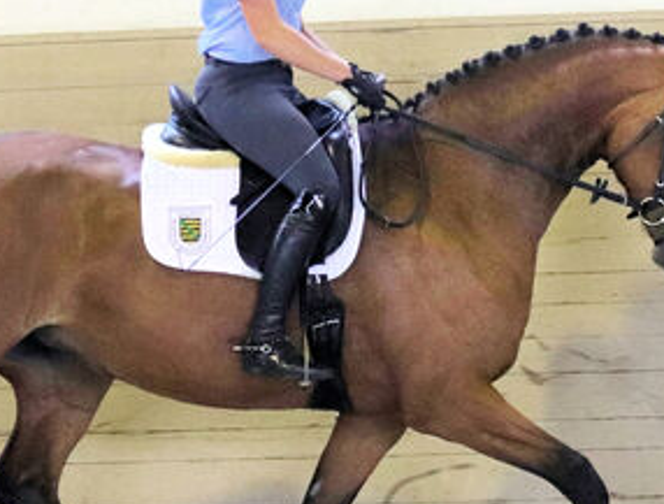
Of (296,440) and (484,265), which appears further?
(296,440)

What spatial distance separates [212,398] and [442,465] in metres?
1.57

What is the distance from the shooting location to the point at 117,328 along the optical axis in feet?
34.1

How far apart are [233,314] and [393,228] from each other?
0.50 m

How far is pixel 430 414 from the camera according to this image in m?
10.1

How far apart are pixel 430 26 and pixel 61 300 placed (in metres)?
1.94

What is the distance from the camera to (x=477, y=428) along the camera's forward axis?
9.99 meters

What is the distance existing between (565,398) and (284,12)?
2.24 metres

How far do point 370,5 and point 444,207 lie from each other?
71.0 inches

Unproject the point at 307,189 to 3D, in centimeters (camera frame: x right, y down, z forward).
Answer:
(-7, -17, 981)

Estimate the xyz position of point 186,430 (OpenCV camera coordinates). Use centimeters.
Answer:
(-47, 58, 1194)

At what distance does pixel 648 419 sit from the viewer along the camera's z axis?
11780mm

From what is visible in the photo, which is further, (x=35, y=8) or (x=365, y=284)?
(x=35, y=8)

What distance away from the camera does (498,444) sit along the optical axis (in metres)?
9.99

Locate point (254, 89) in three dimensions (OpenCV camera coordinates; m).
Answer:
(-0.21, -0.44, 9.98)

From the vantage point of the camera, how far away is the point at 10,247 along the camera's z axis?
10335 mm

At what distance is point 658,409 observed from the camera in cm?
1178

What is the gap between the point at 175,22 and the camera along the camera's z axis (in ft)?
39.1

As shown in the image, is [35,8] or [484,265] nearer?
[484,265]

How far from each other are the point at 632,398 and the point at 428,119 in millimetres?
1808

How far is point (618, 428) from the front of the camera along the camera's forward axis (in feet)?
38.7
